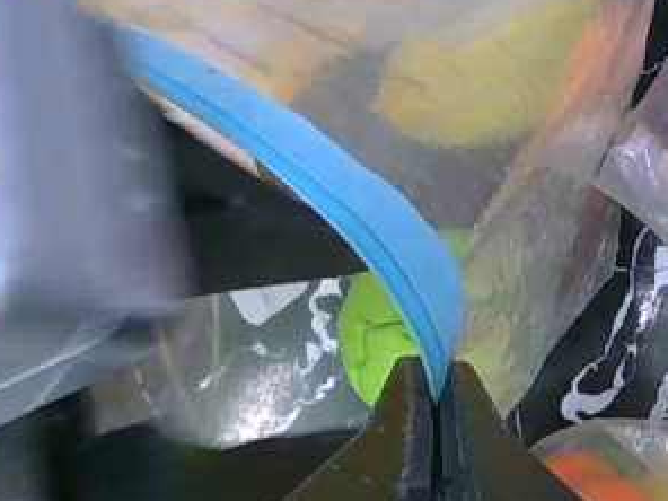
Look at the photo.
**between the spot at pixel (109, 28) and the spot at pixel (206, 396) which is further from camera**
the spot at pixel (206, 396)

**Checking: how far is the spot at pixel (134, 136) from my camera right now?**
9.7 centimeters

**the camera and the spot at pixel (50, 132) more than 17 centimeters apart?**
no

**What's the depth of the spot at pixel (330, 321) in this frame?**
43.4 centimeters

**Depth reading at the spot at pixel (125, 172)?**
9.2 centimeters

